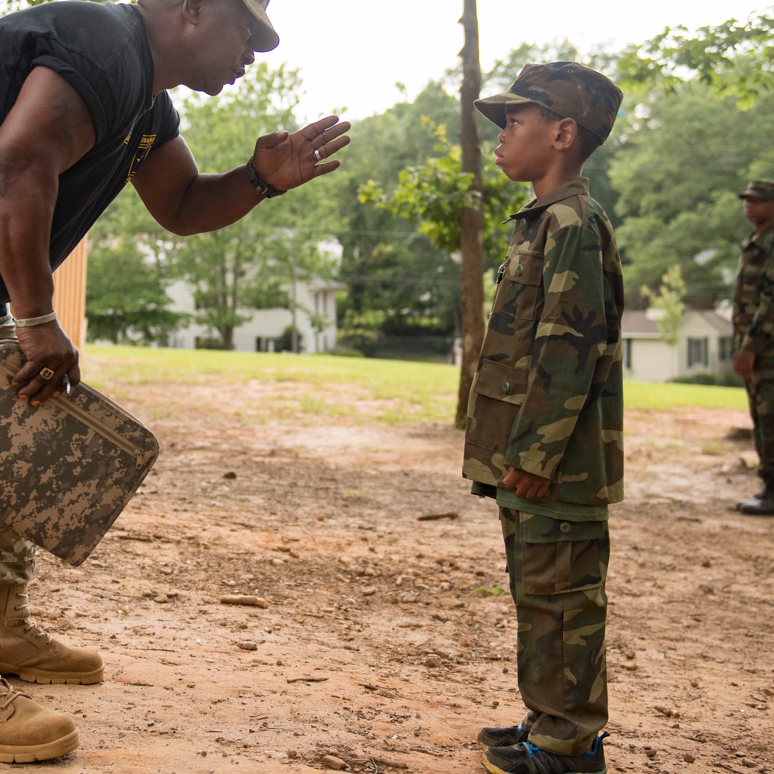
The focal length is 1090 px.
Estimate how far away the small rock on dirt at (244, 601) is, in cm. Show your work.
Edges: (219, 598), (269, 603)
Real size: about 21.8 cm
Size in pixels = sqrt((269 - 219)^2 + (603 - 598)^2) = 50 px
Distance = focal length * real size / size in pixels = 1090 * 21.8 / 50 = 475.2 cm
